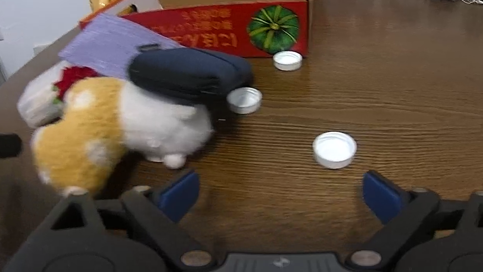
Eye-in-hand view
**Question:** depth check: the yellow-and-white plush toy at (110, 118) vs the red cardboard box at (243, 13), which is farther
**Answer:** The red cardboard box, by depth.

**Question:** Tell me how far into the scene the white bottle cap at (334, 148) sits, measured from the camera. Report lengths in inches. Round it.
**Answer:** The white bottle cap at (334, 148) sits about 8 in away.

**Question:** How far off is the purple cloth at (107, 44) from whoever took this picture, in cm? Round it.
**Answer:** I'd estimate 29 cm.

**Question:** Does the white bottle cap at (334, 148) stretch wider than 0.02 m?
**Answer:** Yes

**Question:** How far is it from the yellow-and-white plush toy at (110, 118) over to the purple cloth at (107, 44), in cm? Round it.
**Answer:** I'd say 16 cm.

